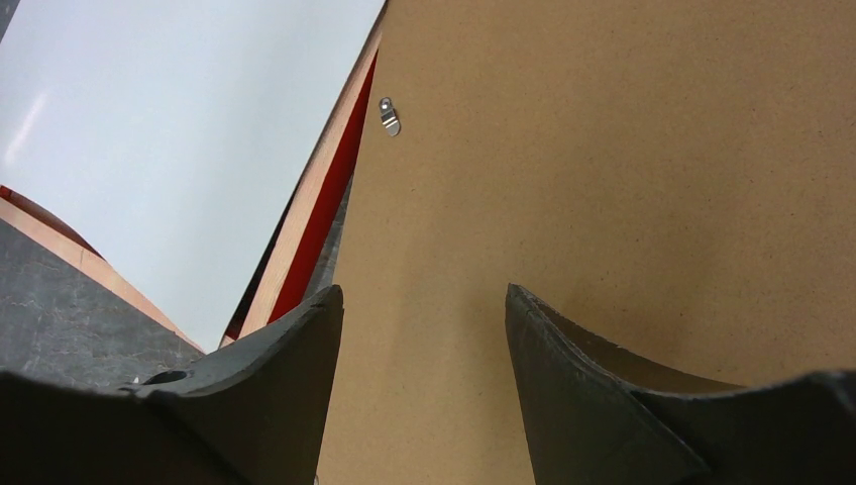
gripper to the small metal clip at (388, 111): go left or go right? Return JSON.
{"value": "left"}
need to line the fingers up with the brown backing board at (614, 169), which way, left or right? Return JSON.
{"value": "right"}
What forward advance puts the fingertips level with the brown backing board at (614, 169)? (Unit: inches) Return JSON.
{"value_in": 2.1}
